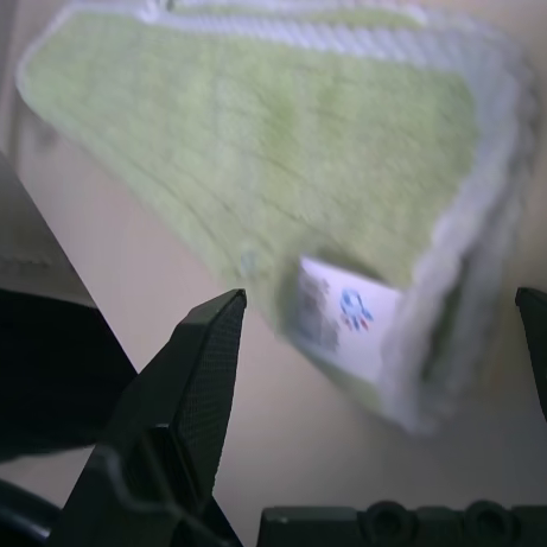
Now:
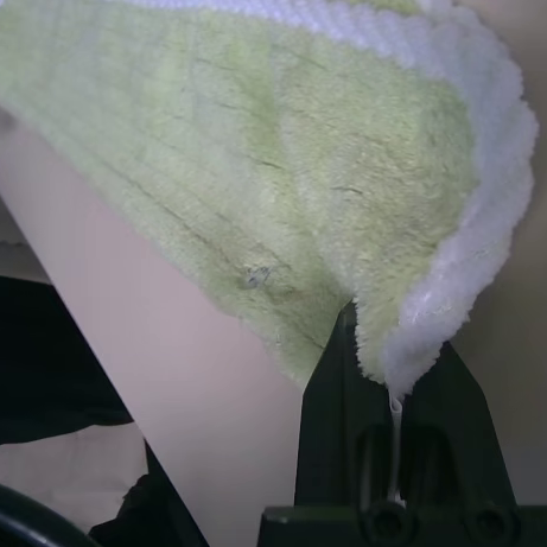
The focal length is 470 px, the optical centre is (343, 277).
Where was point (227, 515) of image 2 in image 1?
[241, 489]
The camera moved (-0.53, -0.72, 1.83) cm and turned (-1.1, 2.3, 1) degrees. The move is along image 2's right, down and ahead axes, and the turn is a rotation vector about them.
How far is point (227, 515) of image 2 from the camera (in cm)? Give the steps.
Match in image 1: (241, 489)
Lens distortion: small
Without the rotation = (241, 489) rotated by (1.1, -2.3, -1) degrees = (226, 482)
Disparity in y = 482 - 515 = -33 px
Pixels from centre = 482 - 277 = 205 px
Depth = (focal length * move down - pixels from centre * move ahead) / disparity = (470 * (-0.72) - 205 * 1.83) / (-33) = (-338.4 - 375.15) / (-33) = -713.55 / (-33) = 21.6 cm
